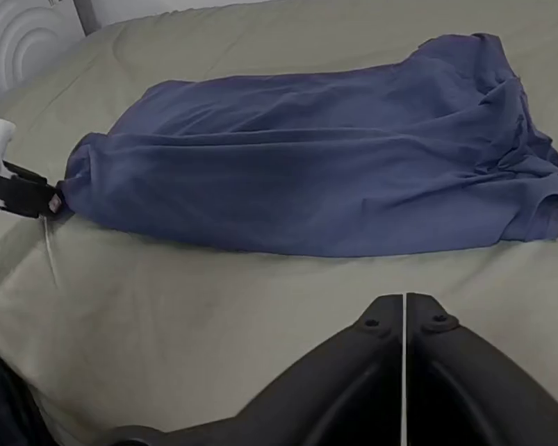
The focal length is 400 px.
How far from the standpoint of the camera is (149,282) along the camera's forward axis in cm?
37.4

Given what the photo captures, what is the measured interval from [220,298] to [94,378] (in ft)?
0.450

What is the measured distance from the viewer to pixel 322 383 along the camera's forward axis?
0.077 metres

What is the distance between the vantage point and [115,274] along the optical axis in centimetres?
39.2

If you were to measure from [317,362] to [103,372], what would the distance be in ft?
0.993

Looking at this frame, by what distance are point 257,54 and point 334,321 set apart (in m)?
0.577

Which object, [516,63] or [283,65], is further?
[283,65]

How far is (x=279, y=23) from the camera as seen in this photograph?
2.780 ft

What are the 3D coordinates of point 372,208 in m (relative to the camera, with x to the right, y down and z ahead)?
(0.080, -0.012, 0.334)

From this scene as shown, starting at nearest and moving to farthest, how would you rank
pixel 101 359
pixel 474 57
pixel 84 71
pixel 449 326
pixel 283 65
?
pixel 449 326 < pixel 101 359 < pixel 474 57 < pixel 283 65 < pixel 84 71

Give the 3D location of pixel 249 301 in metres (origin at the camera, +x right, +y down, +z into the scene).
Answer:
(-0.026, 0.065, 0.332)

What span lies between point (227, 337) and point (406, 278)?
0.149 metres

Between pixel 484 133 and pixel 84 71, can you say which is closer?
pixel 484 133

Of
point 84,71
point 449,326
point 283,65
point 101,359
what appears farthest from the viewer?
point 84,71

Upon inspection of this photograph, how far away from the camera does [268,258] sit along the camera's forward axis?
0.358m

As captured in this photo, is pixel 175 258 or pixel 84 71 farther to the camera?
pixel 84 71

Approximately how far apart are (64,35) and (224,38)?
0.976 metres

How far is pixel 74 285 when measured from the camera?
0.394 metres

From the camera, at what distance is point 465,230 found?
0.977ft

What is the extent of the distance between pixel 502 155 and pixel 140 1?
1565 mm

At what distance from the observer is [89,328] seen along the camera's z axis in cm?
35.4

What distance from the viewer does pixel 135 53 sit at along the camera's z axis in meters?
0.930

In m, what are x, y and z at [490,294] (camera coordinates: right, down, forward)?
(0.153, 0.061, 0.266)
